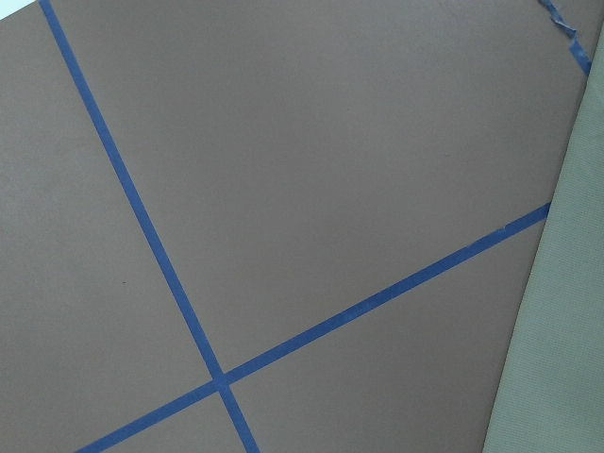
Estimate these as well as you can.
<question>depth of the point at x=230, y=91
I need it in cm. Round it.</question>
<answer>I'd estimate 40 cm.</answer>
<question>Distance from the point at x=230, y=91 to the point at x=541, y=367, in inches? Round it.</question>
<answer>approx 14 in</answer>
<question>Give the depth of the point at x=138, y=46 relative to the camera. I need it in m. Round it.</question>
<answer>About 0.41 m from the camera.</answer>
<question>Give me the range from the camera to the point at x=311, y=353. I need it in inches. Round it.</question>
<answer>14 in.</answer>
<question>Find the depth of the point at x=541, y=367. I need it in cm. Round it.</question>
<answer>Looks like 35 cm.</answer>
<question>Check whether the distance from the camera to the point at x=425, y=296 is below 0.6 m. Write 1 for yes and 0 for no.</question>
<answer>1</answer>
